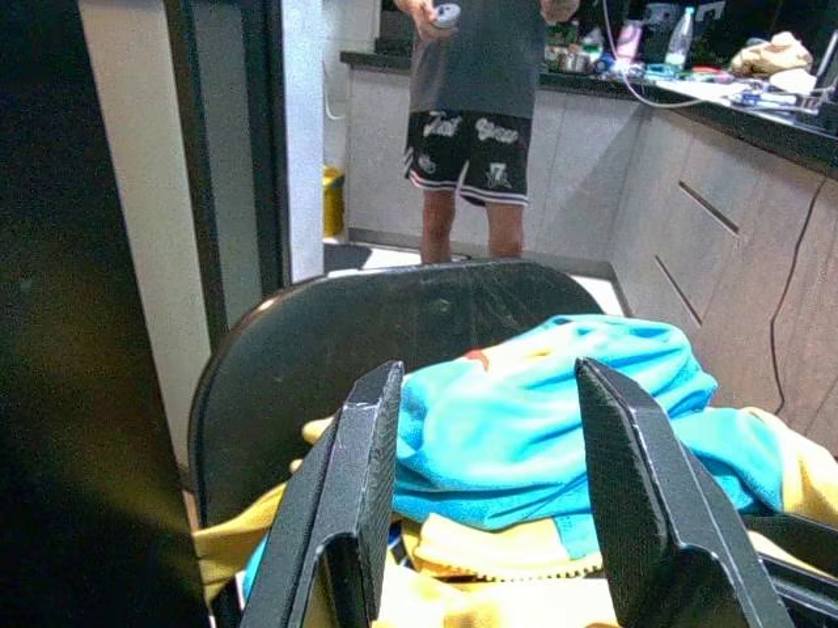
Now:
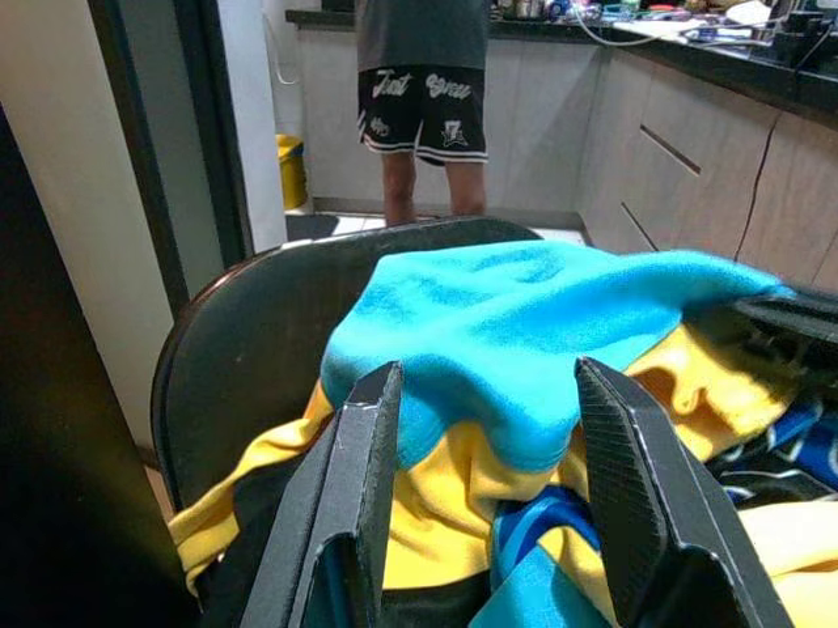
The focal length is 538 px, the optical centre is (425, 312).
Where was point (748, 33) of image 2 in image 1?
[792, 100]
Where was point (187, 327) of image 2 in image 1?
[231, 346]
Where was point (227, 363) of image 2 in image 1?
[266, 383]
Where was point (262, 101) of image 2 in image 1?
[313, 134]
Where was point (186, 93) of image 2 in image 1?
[244, 122]
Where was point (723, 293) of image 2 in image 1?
moved
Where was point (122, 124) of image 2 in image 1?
[182, 148]
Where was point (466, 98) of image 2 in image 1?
[513, 143]
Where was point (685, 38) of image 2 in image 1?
[728, 101]
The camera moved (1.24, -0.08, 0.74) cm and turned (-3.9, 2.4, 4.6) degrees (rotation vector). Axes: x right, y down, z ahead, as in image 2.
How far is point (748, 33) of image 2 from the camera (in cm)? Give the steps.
In image 1: (792, 100)
Lens distortion: small
Corrected for the turn = (792, 100) rotated by (3.9, -2.4, -4.6) degrees = (751, 35)
Parallax in x = 751 − 748 = 3 px, too small to triangulate
Estimated depth ≈ 113.1 cm
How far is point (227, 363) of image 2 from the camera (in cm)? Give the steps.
In image 1: (266, 383)
Lens distortion: small
Corrected for the turn = (266, 383) rotated by (3.9, -2.4, -4.6) degrees = (247, 360)
Parallax in x = 247 − 227 = 20 px
Pixels from centre = 247 − 425 = -178 px
Depth = (focal length × move right − pixels from centre × move ahead) ÷ parallax = (538 × 1.24 − (-178) × 0.74) ÷ 20 = (667.12 − (-131.72)) ÷ 20 = 798.84 ÷ 20 = 39.9 cm
